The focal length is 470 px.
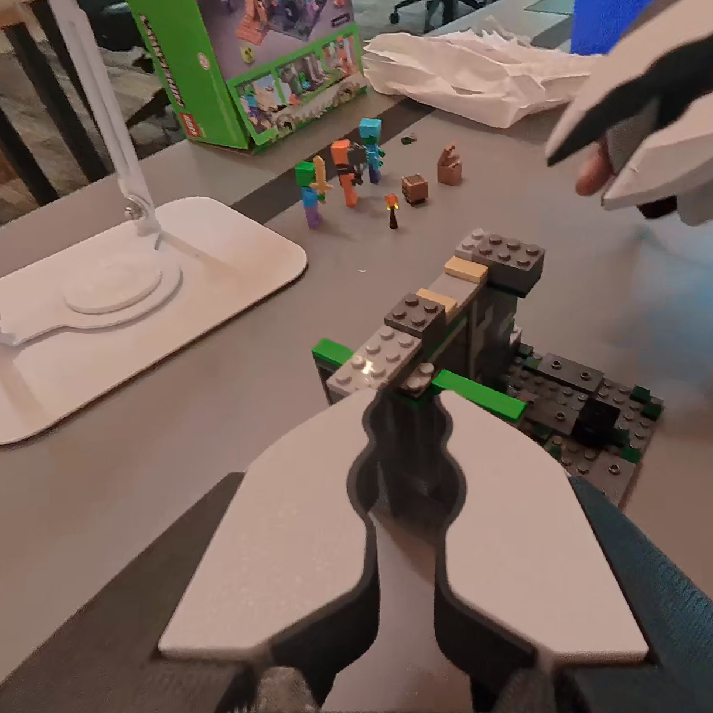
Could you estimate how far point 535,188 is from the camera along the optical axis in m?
0.40

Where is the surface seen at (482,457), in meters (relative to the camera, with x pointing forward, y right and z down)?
(0.094, 0.027, 0.022)

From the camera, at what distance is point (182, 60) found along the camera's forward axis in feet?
1.57

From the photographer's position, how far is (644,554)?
6.8cm

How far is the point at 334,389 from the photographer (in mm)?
151

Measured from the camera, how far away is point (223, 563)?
7.3cm

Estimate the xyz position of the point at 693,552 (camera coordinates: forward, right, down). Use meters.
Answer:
(0.169, 0.140, 0.082)

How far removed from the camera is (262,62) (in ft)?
1.60

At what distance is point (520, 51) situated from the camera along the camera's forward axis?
51.6 centimetres

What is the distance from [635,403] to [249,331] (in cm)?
22.8

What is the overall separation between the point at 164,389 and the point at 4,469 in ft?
0.28

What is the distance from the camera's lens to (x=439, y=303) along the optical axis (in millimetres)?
168

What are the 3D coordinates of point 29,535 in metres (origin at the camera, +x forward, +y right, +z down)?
(0.227, -0.149, 0.087)

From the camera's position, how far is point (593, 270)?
1.020 feet
